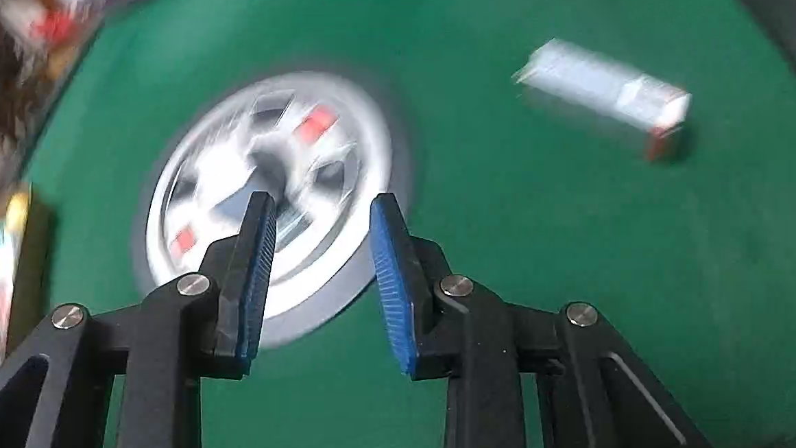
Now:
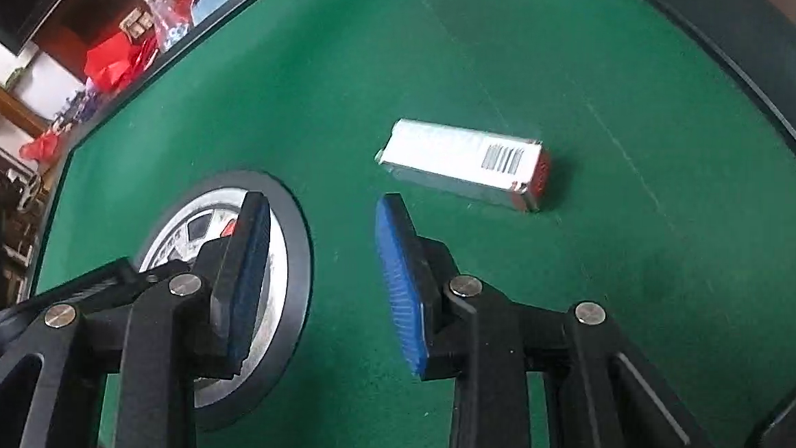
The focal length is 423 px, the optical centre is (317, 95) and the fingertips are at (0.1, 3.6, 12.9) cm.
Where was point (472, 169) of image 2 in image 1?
[614, 107]
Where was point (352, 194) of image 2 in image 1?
[473, 109]
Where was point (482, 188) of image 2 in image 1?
[618, 127]
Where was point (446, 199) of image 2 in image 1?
[574, 134]
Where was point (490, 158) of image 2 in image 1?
[635, 99]
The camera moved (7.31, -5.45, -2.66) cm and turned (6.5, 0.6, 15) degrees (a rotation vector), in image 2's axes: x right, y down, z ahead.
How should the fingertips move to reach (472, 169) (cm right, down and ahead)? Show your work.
Same point in image 1: (614, 107)
Lens distortion: too large to triangulate
Depth ≈ 20.6 cm
Right of the camera ≈ 8.0 cm
Down from the camera ≈ 3.8 cm
From the fingertips = (right, down, depth) - fingertips = (8.0, 3.8, 20.6) - (0.1, 3.6, 12.9) = (7.9, 0.2, 7.7) cm
Between the fingers? no
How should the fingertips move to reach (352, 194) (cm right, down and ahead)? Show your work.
Same point in image 1: (473, 109)
Lens distortion: small
Corrected for the turn = (473, 109) rotated by (-6.5, -0.6, -15) degrees = (473, 116)
Disparity in x = 473 - 352 = 121 px
Pixels from centre = 473 - 317 = 156 px
Depth = (focal length × move right - pixels from centre × move ahead) / disparity = (423 × 7.31 - 156 × (-2.66)) / 121 = (3092.13 - (-414.96)) / 121 = 3507.09 / 121 = 29.0 cm
Right of the camera = (x - centre x) × depth / focal length = (352 - 317) × 29.0 / 423 = 2.4 cm
Down from the camera = (y - centre y) × depth / focal length = (194 - 95) × 29.0 / 423 = 6.8 cm
From the fingertips = (right, down, depth) - fingertips = (2.4, 6.8, 29.0) - (0.1, 3.6, 12.9) = (2.3, 3.2, 16.1) cm
Between the fingers? no
